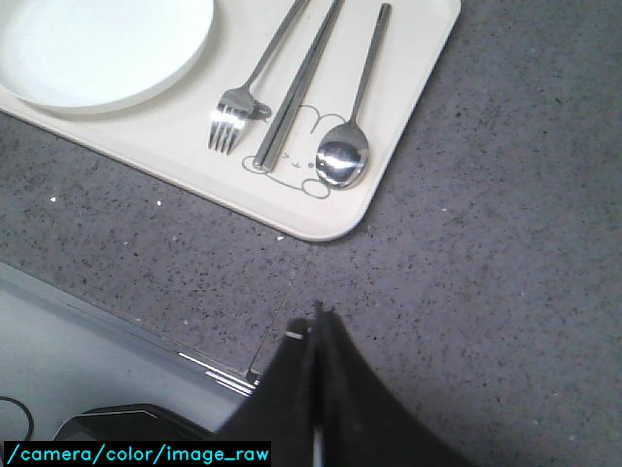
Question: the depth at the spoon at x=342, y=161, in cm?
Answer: 33.9

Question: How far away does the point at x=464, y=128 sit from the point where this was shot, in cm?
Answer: 35.5

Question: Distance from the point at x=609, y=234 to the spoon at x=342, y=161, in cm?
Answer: 18.2

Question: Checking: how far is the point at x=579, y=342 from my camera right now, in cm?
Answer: 28.7

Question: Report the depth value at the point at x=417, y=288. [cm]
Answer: 30.2

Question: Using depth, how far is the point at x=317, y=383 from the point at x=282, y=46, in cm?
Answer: 34.7

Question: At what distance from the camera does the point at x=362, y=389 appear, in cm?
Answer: 8.1

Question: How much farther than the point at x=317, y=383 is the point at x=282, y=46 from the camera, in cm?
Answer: 30.0

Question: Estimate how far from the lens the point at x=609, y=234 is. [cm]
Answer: 31.6

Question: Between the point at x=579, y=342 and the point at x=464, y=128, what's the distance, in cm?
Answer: 16.2

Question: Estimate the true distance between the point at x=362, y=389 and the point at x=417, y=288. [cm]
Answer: 23.0

